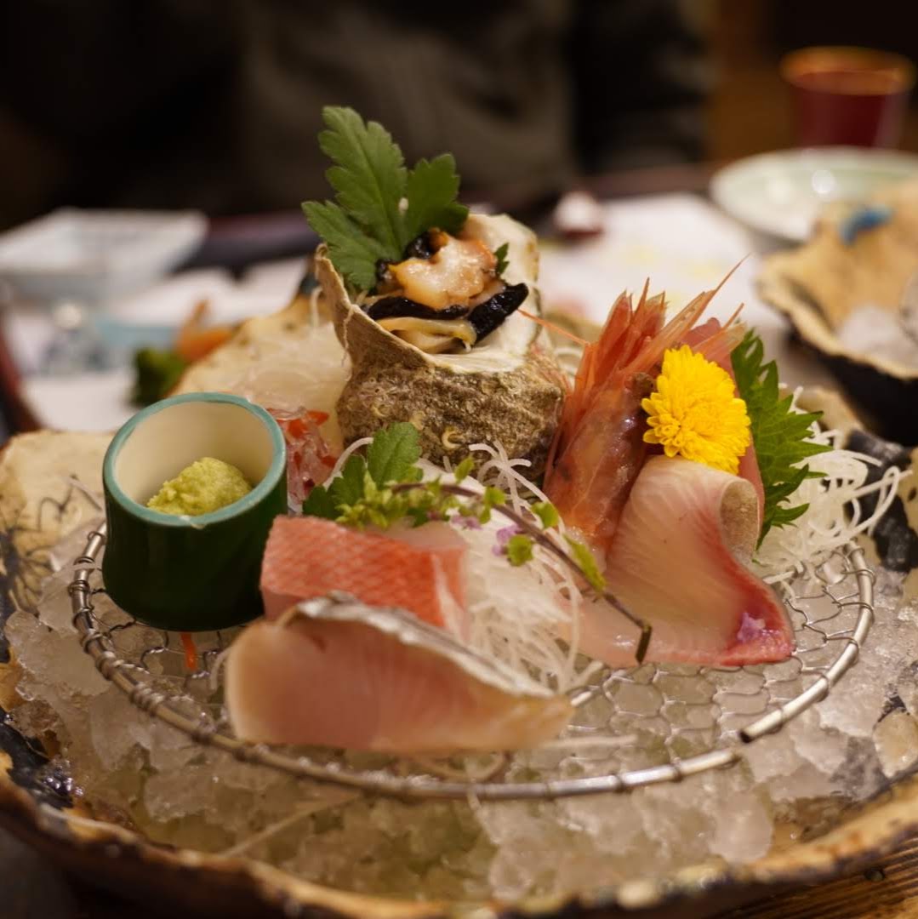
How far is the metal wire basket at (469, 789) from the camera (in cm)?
27.5
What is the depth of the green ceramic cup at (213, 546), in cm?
28.1
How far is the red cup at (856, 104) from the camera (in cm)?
77.3
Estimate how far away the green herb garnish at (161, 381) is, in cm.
50.8
